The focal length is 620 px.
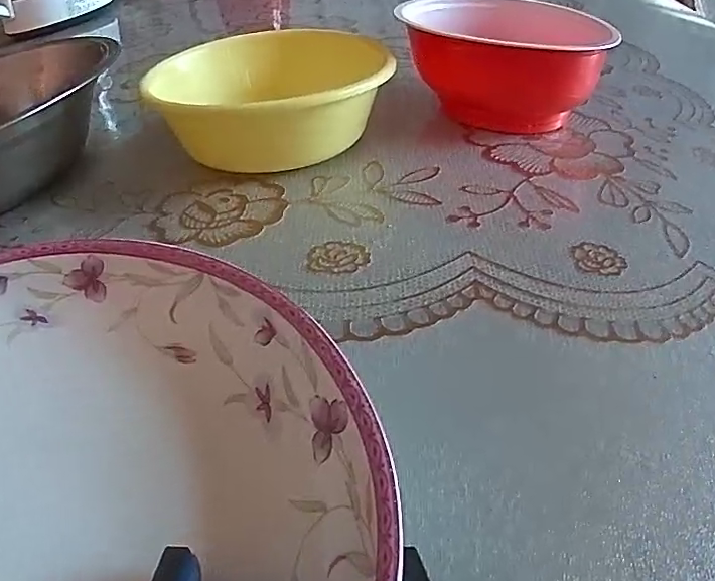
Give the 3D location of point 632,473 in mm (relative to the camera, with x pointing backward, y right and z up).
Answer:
(-145, 73, -44)

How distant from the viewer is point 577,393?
6.56 inches

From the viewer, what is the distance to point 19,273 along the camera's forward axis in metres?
0.180

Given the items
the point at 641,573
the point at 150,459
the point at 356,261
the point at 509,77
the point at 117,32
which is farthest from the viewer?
the point at 117,32

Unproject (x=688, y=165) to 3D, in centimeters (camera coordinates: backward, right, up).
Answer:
(-28.3, 17.0, 7.0)

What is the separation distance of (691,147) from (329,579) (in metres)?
0.302

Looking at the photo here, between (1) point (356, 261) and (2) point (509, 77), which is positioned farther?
(2) point (509, 77)

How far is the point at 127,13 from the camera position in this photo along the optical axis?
2.004ft

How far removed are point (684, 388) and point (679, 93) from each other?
29.0 centimetres

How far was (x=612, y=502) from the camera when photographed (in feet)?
0.452

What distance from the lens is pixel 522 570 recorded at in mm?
125

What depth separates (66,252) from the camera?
0.590 feet

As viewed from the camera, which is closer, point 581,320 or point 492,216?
point 581,320

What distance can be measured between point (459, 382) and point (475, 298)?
0.123 ft

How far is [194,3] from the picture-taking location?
0.600m

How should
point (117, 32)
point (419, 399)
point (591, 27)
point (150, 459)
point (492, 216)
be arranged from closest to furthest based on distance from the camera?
point (150, 459), point (419, 399), point (492, 216), point (591, 27), point (117, 32)

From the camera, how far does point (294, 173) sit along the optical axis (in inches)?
10.63

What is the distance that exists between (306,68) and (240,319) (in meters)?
0.194

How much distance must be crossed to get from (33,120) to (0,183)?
0.122 feet

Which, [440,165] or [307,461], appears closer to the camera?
[307,461]

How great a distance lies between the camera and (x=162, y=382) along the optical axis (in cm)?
16.3

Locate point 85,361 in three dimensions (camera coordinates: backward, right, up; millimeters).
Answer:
(-171, -81, -20)

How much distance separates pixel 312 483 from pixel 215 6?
22.72 inches
